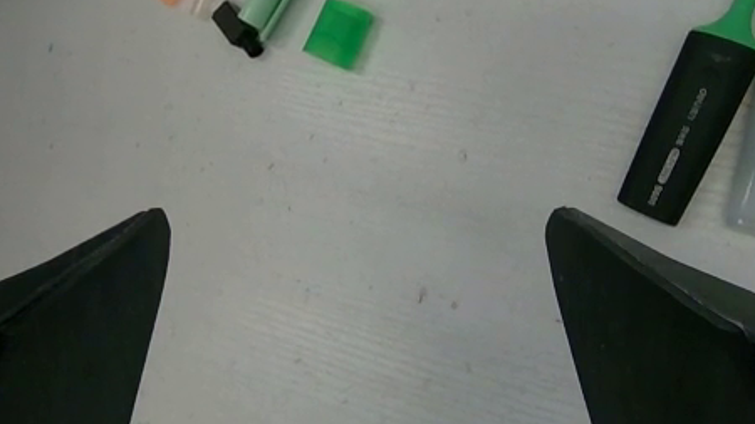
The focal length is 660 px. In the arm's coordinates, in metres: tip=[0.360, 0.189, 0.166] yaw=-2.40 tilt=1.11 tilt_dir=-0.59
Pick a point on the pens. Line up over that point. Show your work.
Pens: at (693, 123)
Spot straight below the gripper: (511, 214)
Gap right in the picture ≈ 0.074 m
Gap up in the picture ≈ 0.033 m
Picture right, in the arm's axes = (cos(yaw), sin(yaw)) = (cos(-2.40), sin(-2.40)) = (-0.737, -0.675)
Picture up, in the arm's axes = (-sin(yaw), cos(yaw)) = (0.675, -0.737)
Move = gap right × picture right + gap up × picture up = 0.074 × (-0.737, -0.675) + 0.033 × (0.675, -0.737) = (-0.032, -0.074) m
Goal = tip + move = (0.360, 0.189) + (-0.032, -0.074) = (0.328, 0.115) m
Distance to move = √((-0.032)² + (-0.074)²) = 0.081 m
Already lined up (within 0.02 m)? 0.081 ≥ 0.02, so no
